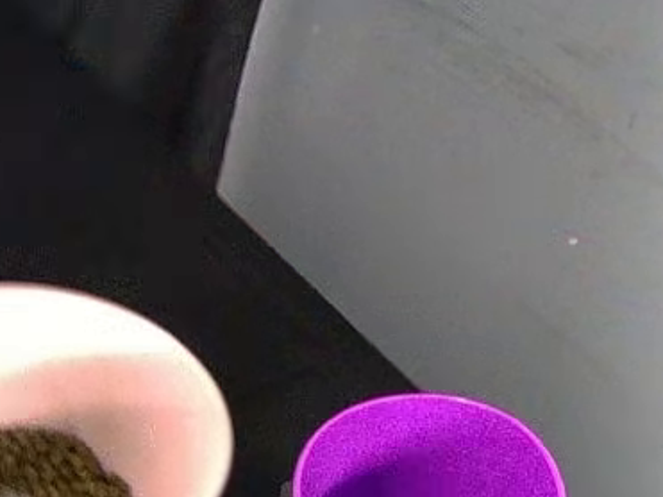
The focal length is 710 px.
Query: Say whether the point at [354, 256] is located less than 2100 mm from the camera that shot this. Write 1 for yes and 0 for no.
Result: 1
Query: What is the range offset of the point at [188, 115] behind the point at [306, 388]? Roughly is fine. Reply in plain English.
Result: Roughly 444 mm.
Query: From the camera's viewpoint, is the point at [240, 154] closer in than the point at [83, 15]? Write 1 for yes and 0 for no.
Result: 0
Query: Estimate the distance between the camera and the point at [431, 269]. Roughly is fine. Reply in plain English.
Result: It's about 796 mm away.
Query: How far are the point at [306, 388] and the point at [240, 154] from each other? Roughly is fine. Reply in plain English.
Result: They're about 616 mm apart.
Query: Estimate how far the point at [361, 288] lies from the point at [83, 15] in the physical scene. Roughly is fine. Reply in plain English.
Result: approx 468 mm
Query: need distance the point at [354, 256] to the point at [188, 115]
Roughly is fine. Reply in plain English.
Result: Roughly 265 mm.
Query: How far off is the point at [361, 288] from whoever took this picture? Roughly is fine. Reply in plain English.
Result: Estimated at 870 mm.
